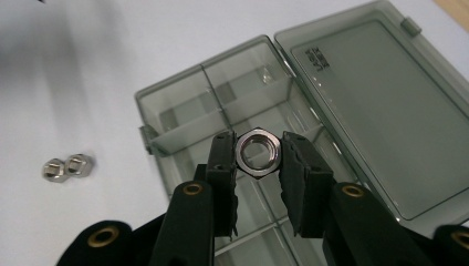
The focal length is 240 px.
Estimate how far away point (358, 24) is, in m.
0.253
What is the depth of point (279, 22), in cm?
26.8
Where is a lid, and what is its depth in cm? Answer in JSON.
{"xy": [382, 84], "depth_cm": 22.9}
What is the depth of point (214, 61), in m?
0.217
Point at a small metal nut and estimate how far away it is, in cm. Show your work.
Location: (54, 174)
Edges: (50, 160), (57, 182)
Apparent size = √((57 - 50)² + (182 - 160)²) = 23 px
Real size ≈ 2.3 cm
Distance = focal length · real size / apparent size = 240 · 2.3 / 23 = 24.0 cm
